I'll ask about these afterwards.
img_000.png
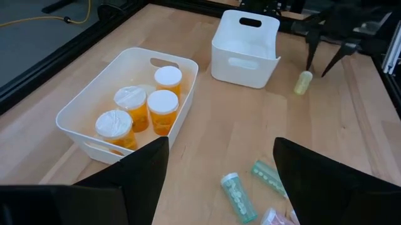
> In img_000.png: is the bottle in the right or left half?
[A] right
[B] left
[A]
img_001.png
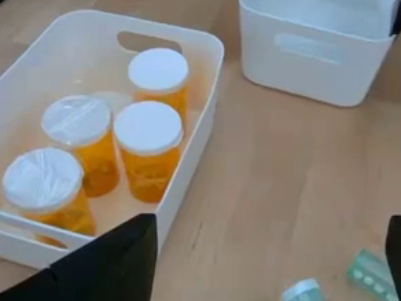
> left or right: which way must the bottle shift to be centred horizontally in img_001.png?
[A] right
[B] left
[A]
